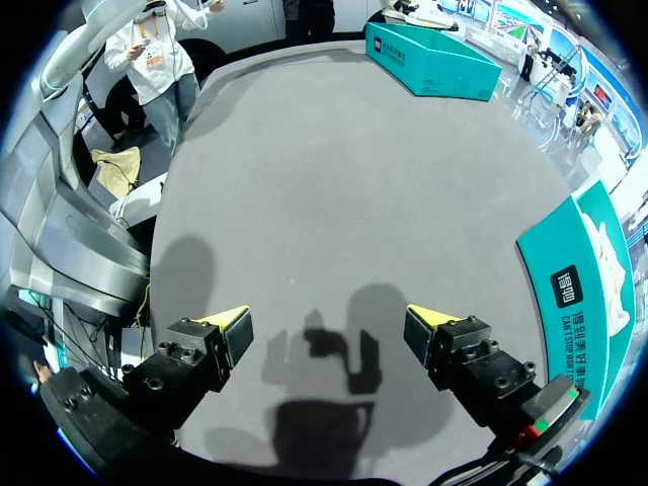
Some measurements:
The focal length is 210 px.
[request] Tell me if the spot at pixel x=401, y=346 is farther away than the spot at pixel x=255, y=280. Yes or no?
[reply] No
[request] Please report the distance between the lens and the spot at pixel x=213, y=401. [meters] Round it. Leave out the unit.
[reply] 0.19
[request] What's the depth of the spot at pixel x=409, y=216 in this frame (meters)? Round it. Leave out the unit.
[reply] 0.29
[request] Between the spot at pixel x=409, y=216 and the spot at pixel x=213, y=401, how far is it (meters)? Round it. Leave out the unit.
[reply] 0.38
[request] Which is at a greater distance from the camera, the spot at pixel x=495, y=146 or the spot at pixel x=470, y=218?
[reply] spot at pixel x=495, y=146
[request] How far is the spot at pixel x=255, y=280 away from the spot at pixel x=401, y=346 (meters)? Round it. Leave out the unit.
[reply] 0.20
